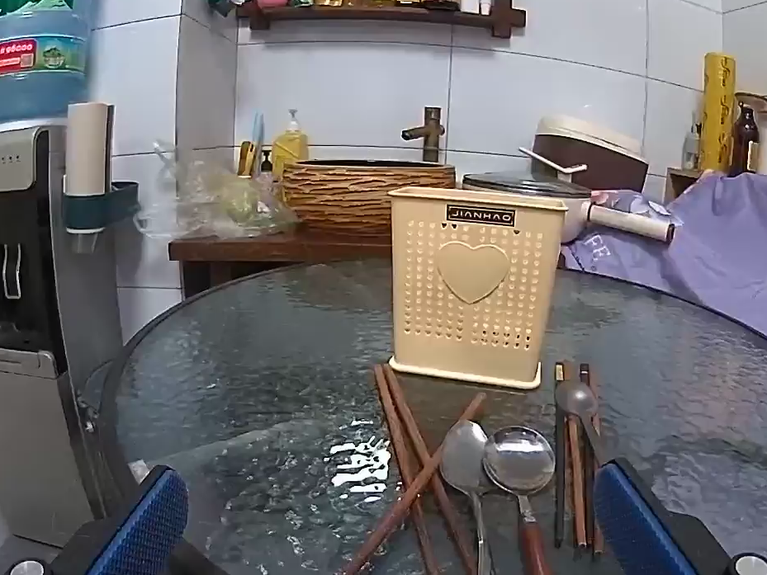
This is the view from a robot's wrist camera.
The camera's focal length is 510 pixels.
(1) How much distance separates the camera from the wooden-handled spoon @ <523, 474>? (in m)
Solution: 0.29 m.
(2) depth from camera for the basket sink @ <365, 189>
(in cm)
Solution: Somewhere near 96 cm.
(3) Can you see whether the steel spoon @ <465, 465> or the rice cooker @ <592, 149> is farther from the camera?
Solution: I'd go with the rice cooker.
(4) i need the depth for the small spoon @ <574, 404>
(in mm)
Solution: 369 mm from the camera.
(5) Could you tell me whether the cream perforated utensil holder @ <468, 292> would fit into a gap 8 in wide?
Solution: yep
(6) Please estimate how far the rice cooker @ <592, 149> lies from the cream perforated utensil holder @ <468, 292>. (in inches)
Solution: It comes to 35 in.
